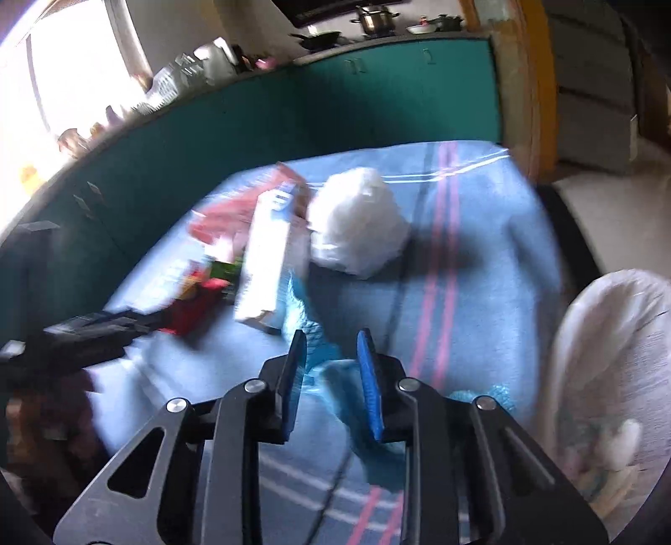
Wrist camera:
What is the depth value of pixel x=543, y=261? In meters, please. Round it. 0.16 meters.
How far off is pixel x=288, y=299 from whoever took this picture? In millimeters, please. 172 millimeters.
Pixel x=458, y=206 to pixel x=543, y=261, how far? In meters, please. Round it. 0.11 meters.
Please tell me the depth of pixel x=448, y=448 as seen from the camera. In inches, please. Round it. 2 inches.
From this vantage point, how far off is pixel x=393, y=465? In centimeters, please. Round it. 10 centimeters.
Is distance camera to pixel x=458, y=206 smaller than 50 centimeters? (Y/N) Y.
